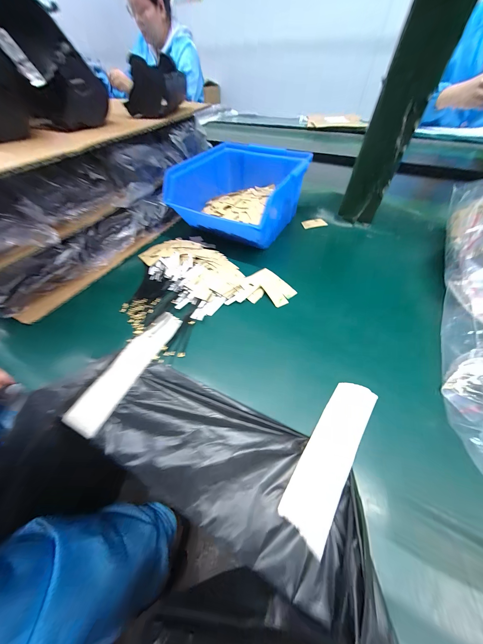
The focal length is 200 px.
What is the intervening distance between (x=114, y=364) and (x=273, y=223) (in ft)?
0.682

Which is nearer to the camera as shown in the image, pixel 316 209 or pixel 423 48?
pixel 423 48

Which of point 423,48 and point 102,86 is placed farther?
point 102,86

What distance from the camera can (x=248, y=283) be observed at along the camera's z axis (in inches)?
7.65

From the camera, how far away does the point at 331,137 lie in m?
0.712

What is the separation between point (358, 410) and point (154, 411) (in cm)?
13.0

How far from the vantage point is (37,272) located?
17.9cm

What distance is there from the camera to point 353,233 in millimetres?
257

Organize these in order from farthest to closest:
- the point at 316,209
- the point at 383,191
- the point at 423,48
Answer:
the point at 316,209 → the point at 383,191 → the point at 423,48

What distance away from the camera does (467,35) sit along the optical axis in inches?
31.11

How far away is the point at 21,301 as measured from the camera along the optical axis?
174 mm

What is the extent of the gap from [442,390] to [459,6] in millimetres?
249

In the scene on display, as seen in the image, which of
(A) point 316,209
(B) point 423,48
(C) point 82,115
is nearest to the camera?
(B) point 423,48

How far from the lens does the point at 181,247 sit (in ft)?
0.752

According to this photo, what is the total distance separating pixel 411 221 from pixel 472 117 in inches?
43.35

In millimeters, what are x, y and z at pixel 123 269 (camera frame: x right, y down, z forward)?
(-137, -62, 237)

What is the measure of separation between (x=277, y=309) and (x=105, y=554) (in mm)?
303

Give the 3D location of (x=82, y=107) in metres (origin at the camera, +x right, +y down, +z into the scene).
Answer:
(-0.141, -0.190, 0.180)

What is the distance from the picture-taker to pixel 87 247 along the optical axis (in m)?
0.203

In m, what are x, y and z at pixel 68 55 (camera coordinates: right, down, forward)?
(-0.137, -0.210, 0.160)

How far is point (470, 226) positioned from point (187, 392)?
286 mm

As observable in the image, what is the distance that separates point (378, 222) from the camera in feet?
0.827
